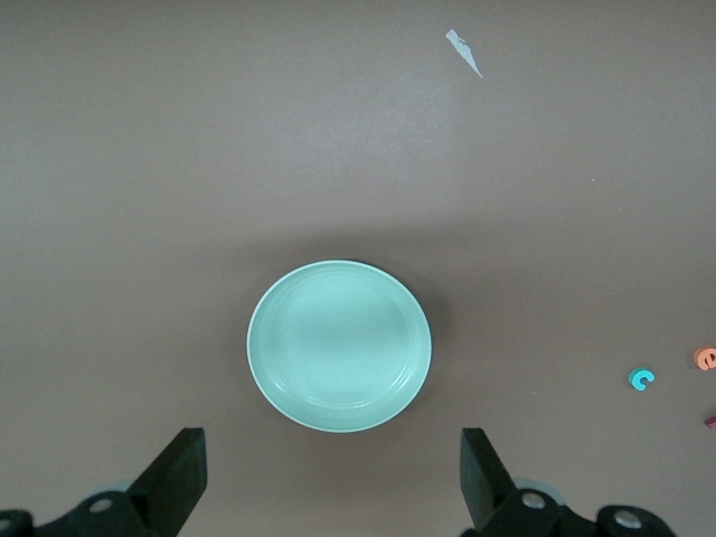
Give me the fingertip distance to the green plate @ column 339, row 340. Answer in mm. Answer: 318 millimeters
